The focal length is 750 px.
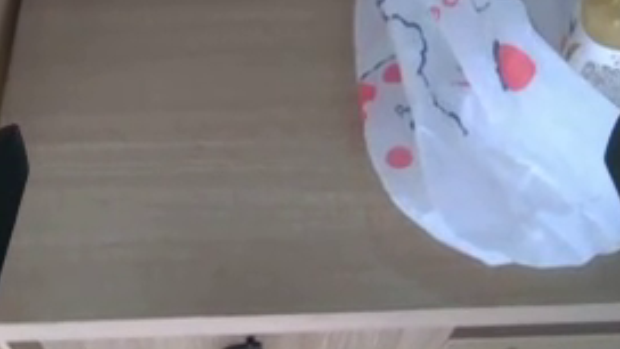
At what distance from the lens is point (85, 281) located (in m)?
0.456

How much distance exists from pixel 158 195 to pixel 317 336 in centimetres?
14.3

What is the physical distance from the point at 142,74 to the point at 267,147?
0.110 meters

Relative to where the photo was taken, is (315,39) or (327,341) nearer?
(327,341)

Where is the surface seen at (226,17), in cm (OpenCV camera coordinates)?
(-6.6, -11.9, 58.9)

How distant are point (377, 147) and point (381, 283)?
0.084m

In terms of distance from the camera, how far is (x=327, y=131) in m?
0.536

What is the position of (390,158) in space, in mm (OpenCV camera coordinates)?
(47, -9, 478)

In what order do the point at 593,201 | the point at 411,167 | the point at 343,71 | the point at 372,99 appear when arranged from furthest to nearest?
the point at 343,71, the point at 372,99, the point at 411,167, the point at 593,201

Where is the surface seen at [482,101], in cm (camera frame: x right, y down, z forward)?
(9.5, -4.0, 44.6)

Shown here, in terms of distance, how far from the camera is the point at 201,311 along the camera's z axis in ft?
1.481

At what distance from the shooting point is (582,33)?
0.444m

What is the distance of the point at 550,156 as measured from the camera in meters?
0.431

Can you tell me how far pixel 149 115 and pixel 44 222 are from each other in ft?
0.347

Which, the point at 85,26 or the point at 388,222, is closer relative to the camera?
the point at 388,222

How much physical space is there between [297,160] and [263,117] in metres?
0.043

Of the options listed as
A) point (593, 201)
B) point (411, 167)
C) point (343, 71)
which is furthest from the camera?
point (343, 71)

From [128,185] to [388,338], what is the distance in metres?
0.209

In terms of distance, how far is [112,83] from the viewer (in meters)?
0.544

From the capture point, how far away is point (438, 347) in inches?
22.53

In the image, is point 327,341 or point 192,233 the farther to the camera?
point 327,341

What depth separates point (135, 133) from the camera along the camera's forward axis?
0.522 meters

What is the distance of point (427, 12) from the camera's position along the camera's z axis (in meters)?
0.475
